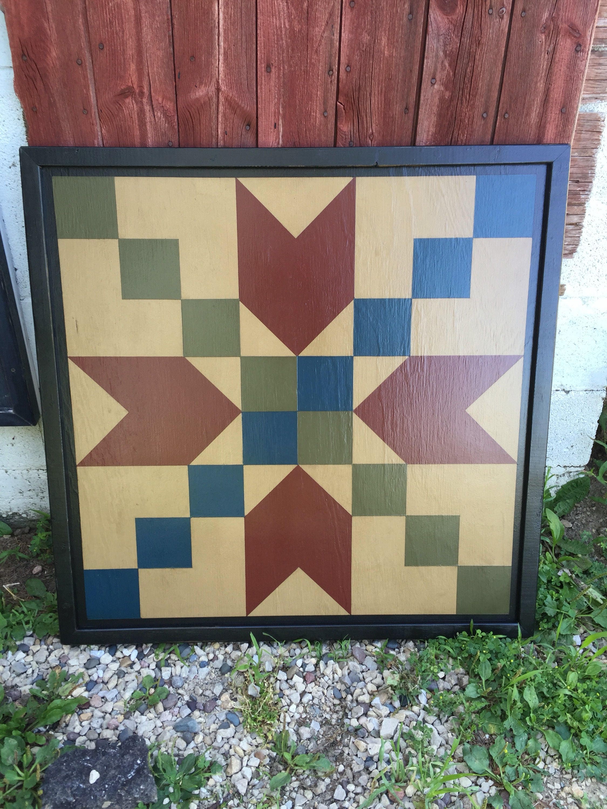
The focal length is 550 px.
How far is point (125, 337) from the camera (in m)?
0.974
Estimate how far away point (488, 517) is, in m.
1.028
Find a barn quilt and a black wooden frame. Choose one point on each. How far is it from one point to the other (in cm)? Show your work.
Barn quilt: at (295, 389), depth ≈ 98.7 cm
Black wooden frame: at (320, 165), depth ≈ 92.8 cm
Difference in the image plane ≈ 37.6 cm
Depth difference = 98.7 - 92.8 = 5.9 cm
Straight-line distance = √(difference in the image plane² + depth difference²) = √(37.6² + 5.9²) = 38.1 cm
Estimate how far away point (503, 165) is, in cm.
93.8
